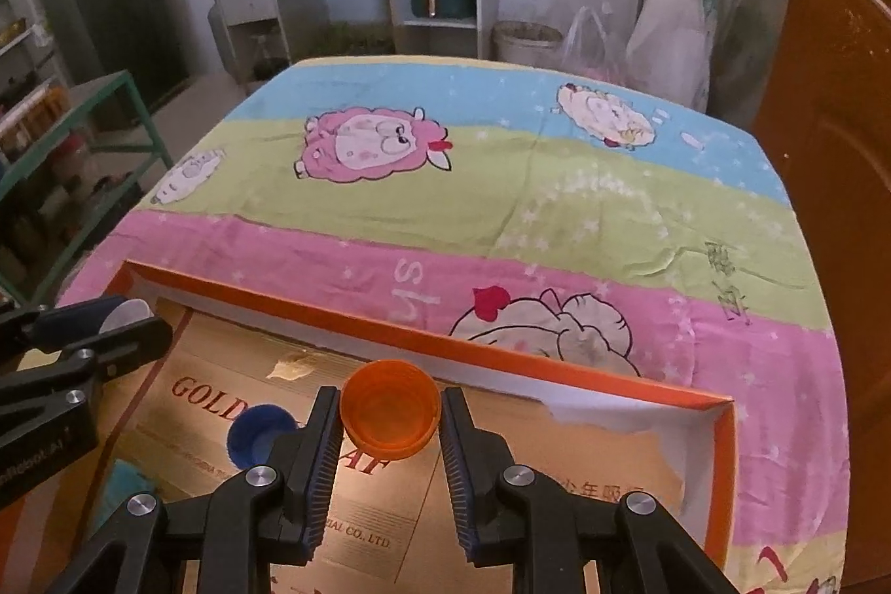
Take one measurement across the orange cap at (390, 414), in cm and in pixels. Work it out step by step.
Real span ≈ 3.0 cm
Edges: (390, 359), (390, 460)
Apparent span = 460 - 359 = 101 px
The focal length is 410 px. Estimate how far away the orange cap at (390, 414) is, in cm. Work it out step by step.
Depth = focal length * real span / apparent span = 410 * 3.0 / 101 = 12.2 cm
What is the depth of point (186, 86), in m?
2.150
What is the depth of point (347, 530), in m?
0.131
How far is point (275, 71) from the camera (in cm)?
167.6
